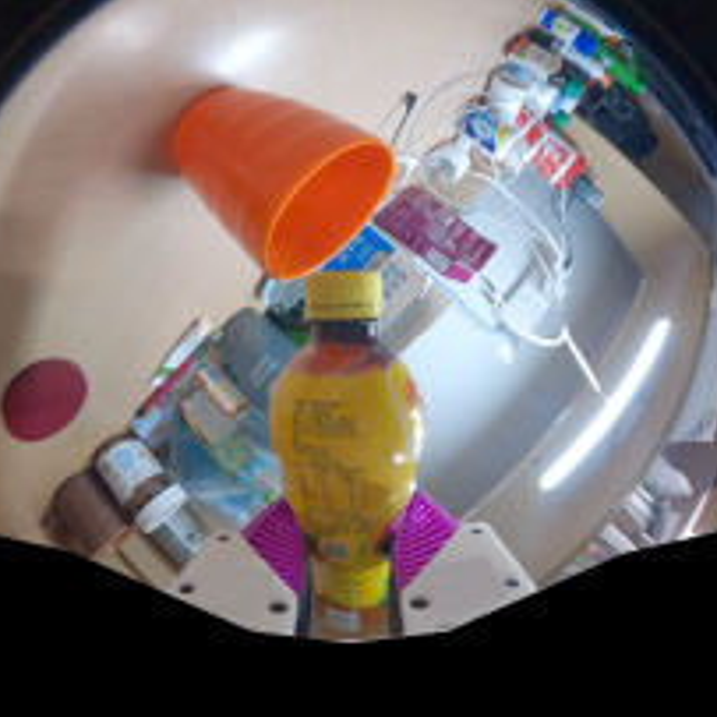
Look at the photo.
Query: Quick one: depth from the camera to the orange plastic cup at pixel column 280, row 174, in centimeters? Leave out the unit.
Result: 8.5
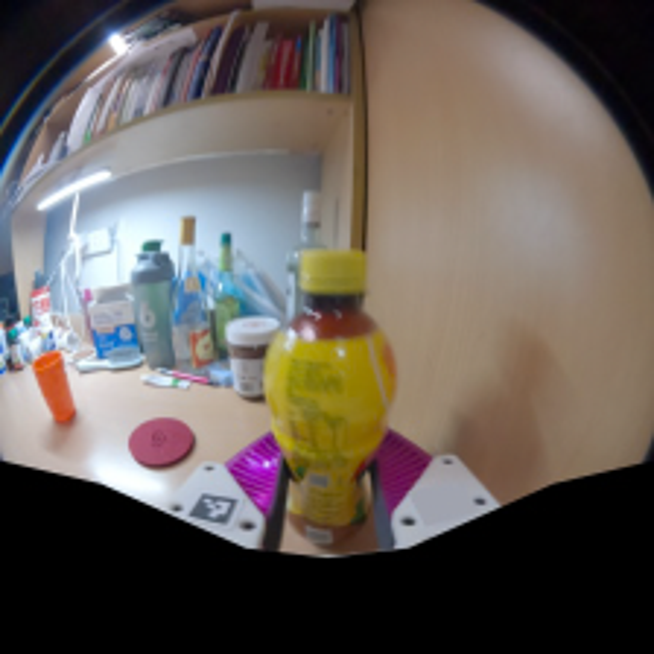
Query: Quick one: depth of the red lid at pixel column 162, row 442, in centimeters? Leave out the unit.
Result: 23.1
